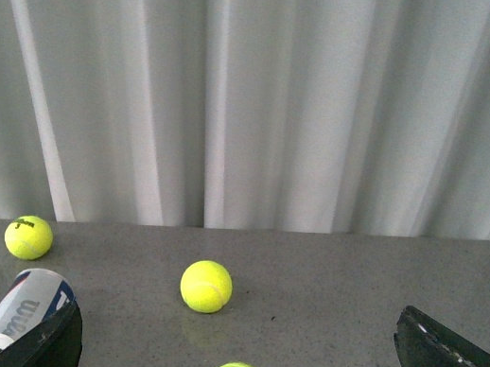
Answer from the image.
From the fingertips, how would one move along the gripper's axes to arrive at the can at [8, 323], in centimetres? left 17.9, down 16.8 and forward 16.8
